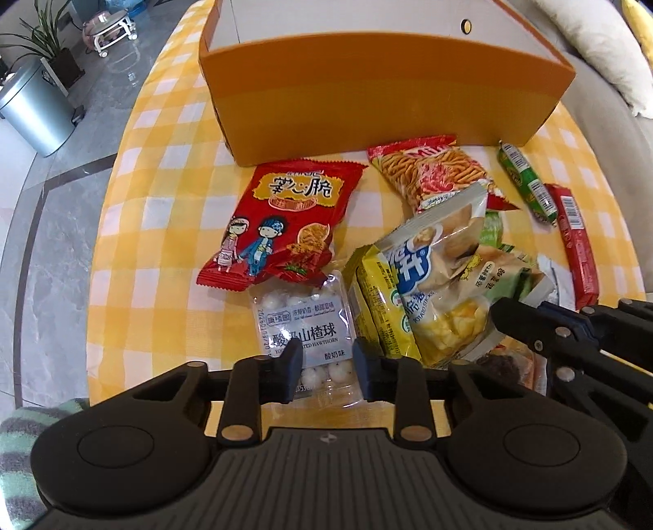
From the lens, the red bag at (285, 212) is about 192 millimetres away.
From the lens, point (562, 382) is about 70 millimetres away.
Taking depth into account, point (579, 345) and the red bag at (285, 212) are 176 millimetres apart.
